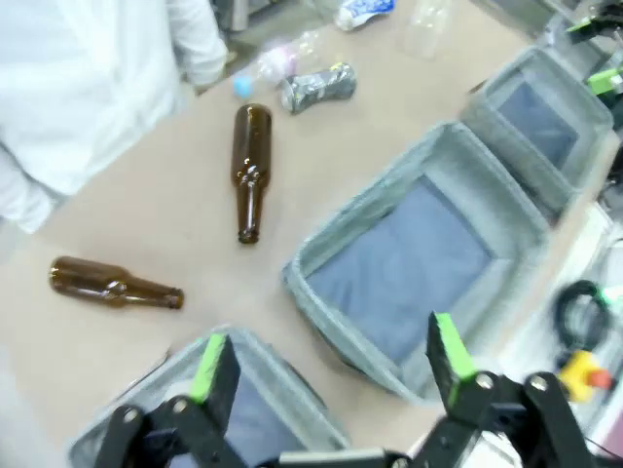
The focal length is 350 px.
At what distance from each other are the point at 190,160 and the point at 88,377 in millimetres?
337

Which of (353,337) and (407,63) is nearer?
(353,337)

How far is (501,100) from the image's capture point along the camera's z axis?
1.796ft

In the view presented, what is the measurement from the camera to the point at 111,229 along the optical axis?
17.33 inches

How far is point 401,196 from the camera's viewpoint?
0.457 m

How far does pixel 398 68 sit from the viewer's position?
56.3 cm

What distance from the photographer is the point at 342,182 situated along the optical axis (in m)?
0.487

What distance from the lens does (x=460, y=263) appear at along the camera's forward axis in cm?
45.8

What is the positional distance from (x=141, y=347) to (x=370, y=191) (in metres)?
0.336

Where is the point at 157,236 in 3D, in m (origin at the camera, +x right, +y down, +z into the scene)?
(-0.208, -0.004, 0.444)

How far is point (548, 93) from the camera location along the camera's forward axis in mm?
574

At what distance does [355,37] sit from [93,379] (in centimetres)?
70.2

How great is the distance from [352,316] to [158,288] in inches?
9.49

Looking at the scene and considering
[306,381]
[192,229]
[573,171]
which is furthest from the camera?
[573,171]

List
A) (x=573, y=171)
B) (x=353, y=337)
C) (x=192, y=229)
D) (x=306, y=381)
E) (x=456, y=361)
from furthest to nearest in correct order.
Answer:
(x=573, y=171)
(x=192, y=229)
(x=306, y=381)
(x=353, y=337)
(x=456, y=361)

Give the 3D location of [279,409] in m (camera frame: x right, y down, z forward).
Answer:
(-0.039, 0.203, 0.390)

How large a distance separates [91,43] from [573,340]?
3.125ft

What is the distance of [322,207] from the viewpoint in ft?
1.555

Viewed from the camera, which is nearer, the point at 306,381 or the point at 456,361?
the point at 456,361

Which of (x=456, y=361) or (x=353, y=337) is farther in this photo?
(x=353, y=337)

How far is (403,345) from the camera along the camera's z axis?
41.9 centimetres

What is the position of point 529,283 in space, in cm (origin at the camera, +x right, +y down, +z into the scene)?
(26.6, 5.3, 37.5)

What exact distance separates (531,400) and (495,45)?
2.599 feet
